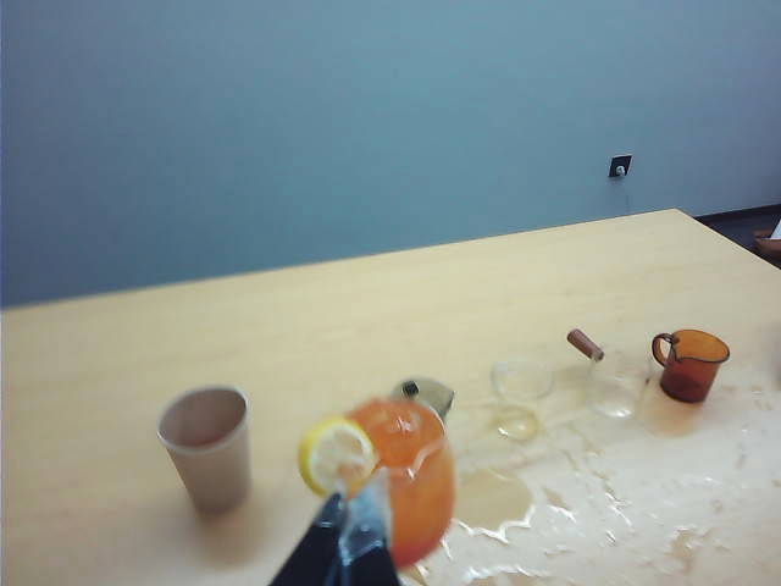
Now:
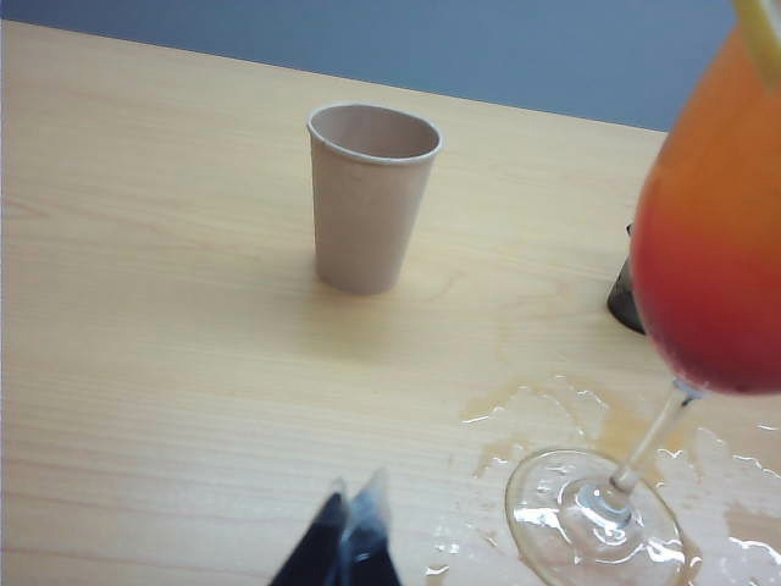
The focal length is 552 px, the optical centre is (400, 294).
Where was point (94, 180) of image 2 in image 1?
[8, 485]
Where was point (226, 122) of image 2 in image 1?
[89, 378]
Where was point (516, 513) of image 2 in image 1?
out of view
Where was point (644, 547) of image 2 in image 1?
out of view
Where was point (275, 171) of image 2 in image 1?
[141, 415]
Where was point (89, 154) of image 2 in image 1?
out of view
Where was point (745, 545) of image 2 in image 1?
out of view
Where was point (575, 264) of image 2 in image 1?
hidden
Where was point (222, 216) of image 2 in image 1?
[114, 479]
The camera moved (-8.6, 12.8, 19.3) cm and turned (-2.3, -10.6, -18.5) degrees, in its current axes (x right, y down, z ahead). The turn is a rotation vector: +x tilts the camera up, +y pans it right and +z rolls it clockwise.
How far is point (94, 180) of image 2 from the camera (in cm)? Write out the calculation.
In image 1: (8, 485)
Lens distortion: small
Corrected for the turn = (8, 485) rotated by (2.3, 10.6, 18.5) degrees = (116, 339)
Disparity in y = 339 - 180 = 159 px
Pixels from centre = 339 - 294 = 45 px
Depth = (focal length × move down - pixels from centre × move ahead) / disparity = (552 × 12.8 - 45 × 19.3) / 159 = (7065.6 - 868.5) / 159 = 6197.1 / 159 = 39.0 cm
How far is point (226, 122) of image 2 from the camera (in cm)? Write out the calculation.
In image 1: (89, 378)
Lens distortion: small
Corrected for the turn = (89, 378) rotated by (2.3, 10.6, 18.5) degrees = (205, 271)
Disparity in y = 271 - 122 = 149 px
Pixels from centre = 271 - 294 = -23 px
Depth = (focal length × move down - pixels from centre × move ahead) / disparity = (552 × 12.8 - (-23) × 19.3) / 149 = (7065.6 - (-443.9)) / 149 = 7509.5 / 149 = 50.4 cm
